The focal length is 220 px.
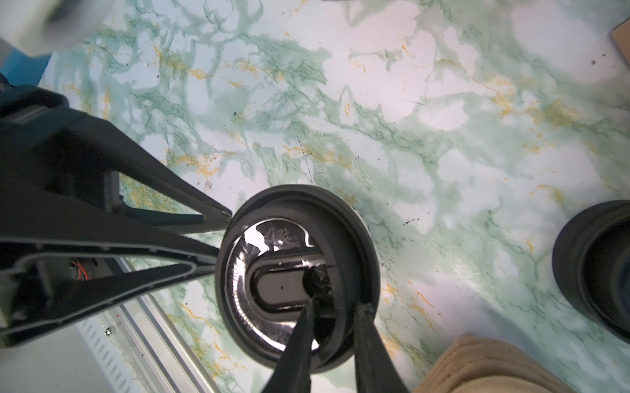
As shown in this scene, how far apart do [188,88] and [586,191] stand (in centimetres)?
40.4

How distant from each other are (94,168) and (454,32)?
0.877ft

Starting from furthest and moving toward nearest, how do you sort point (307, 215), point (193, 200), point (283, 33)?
1. point (283, 33)
2. point (193, 200)
3. point (307, 215)

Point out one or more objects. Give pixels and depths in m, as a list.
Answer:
- black round plastic sip lid (296, 210): 0.098 m

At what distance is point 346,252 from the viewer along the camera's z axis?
0.096 m

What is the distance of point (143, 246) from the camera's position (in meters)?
0.091

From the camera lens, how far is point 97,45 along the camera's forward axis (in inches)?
12.37

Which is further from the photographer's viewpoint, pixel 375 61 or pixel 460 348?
pixel 375 61

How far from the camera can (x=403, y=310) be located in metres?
0.201

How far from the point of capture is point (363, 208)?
0.212 metres

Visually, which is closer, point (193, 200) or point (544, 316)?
point (193, 200)

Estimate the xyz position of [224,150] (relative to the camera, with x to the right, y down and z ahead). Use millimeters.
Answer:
(-126, -44, 255)

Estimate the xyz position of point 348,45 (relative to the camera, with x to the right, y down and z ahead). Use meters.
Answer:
(0.015, -0.135, 0.218)

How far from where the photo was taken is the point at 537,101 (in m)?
0.176

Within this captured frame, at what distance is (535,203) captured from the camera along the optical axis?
0.576 ft

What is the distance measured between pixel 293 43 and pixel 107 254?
23.1 cm

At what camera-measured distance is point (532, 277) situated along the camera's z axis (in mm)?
176

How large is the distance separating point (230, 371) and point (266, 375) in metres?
0.046
